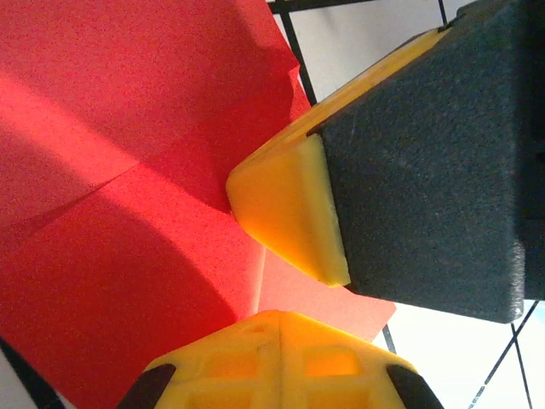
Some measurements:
- Tell me the distance from the camera to the sheet at column 128, row 213. No need to be exact.
- I'd estimate 8 cm.
- So how far away from us is point column 271, row 164 in this picture? No need to be exact.
- It's 7 cm away.
- What's the camera depth reading for point column 491, row 230? No need to be exact.
- About 6 cm from the camera.
- Between point column 133, row 83 and point column 461, row 354, how much farther out is the latter? No need to be exact.
- I'd say 9 cm.
